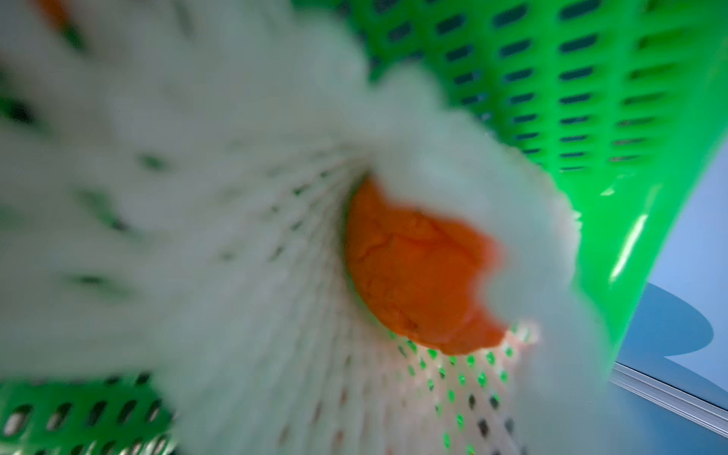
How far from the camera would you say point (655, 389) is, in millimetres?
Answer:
Roughly 466 mm.
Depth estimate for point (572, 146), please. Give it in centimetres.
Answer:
Roughly 7.5 cm.
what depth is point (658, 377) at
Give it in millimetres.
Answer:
Roughly 453 mm.
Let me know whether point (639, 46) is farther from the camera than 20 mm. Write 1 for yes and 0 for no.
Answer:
1
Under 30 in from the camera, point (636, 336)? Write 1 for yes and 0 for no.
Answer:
1
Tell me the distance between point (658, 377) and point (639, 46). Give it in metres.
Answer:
Roughly 0.675 m.
